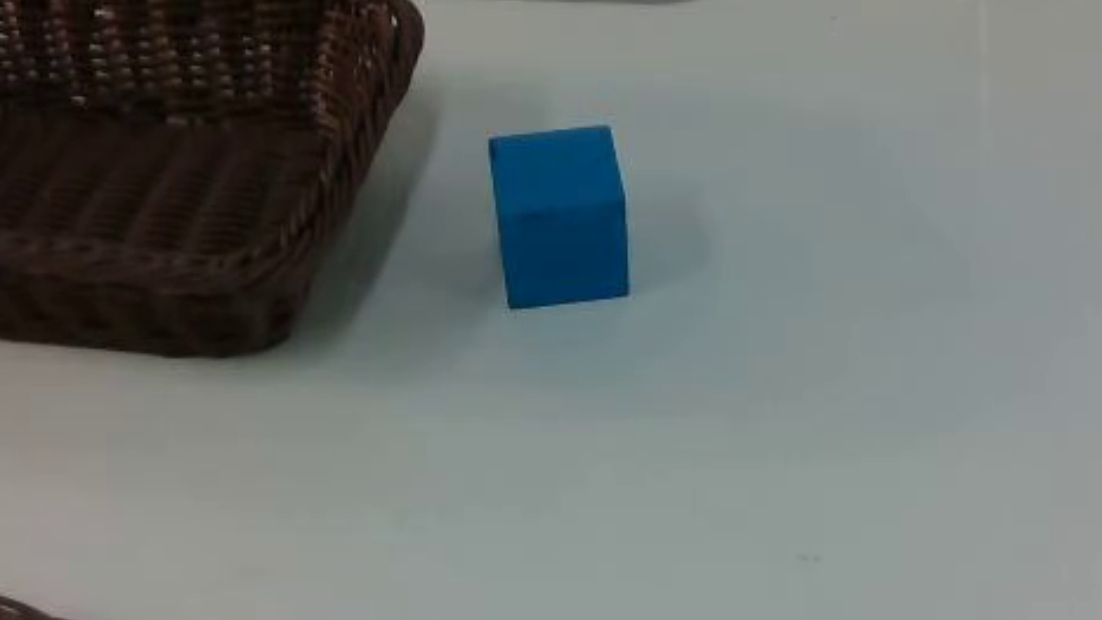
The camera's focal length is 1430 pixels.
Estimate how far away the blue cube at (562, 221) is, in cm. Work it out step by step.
Real span ~ 6.6 cm
Edges: (552, 133), (571, 299)
Span in pixels = sqrt((571 - 552)**2 + (299 - 133)**2) = 167 px
Depth = focal length * real span / span in pixels = 1430 * 6.6 / 167 = 56.5 cm
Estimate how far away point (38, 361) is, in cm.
57.2
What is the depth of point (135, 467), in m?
0.533
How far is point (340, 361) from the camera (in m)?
0.566
